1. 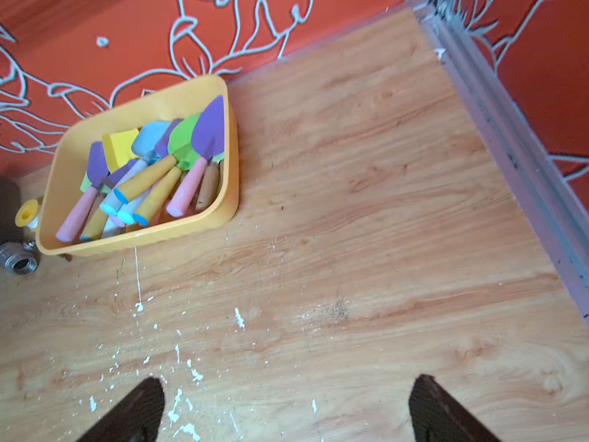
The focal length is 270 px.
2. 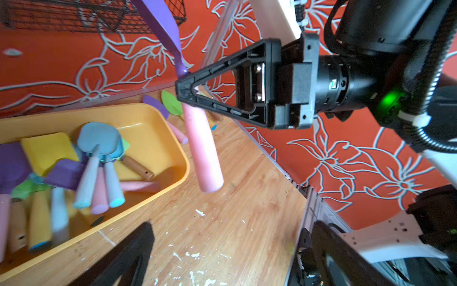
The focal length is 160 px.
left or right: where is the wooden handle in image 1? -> left
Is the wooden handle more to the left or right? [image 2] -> left
